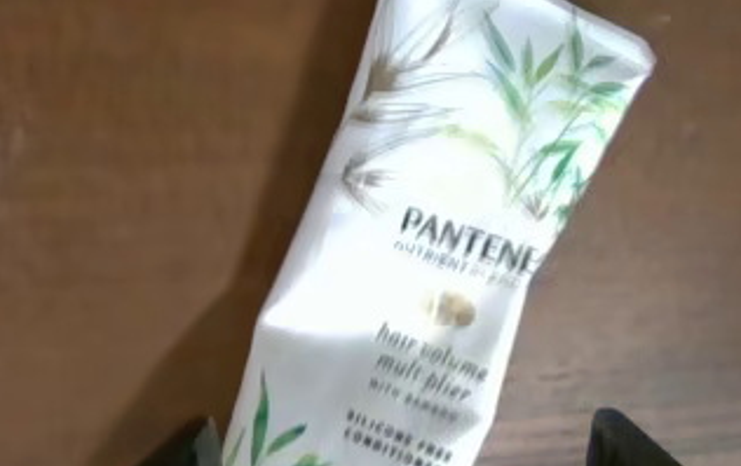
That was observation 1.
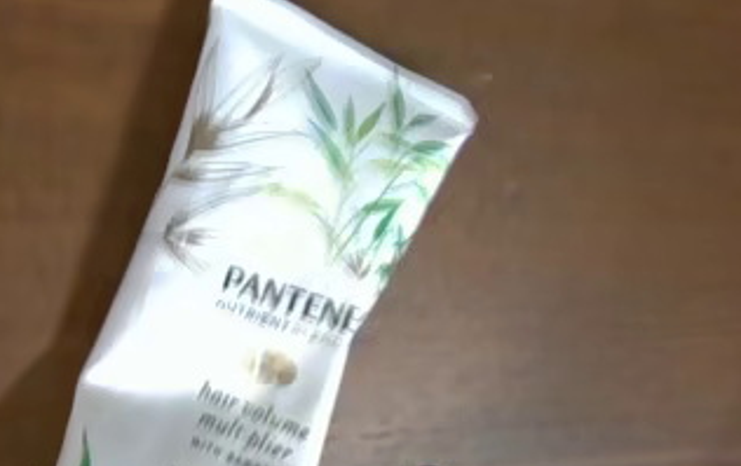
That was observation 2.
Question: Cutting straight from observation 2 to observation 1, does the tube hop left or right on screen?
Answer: Right

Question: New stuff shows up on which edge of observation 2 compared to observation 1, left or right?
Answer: Right

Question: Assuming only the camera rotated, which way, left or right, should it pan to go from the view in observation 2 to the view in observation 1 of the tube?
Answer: Left

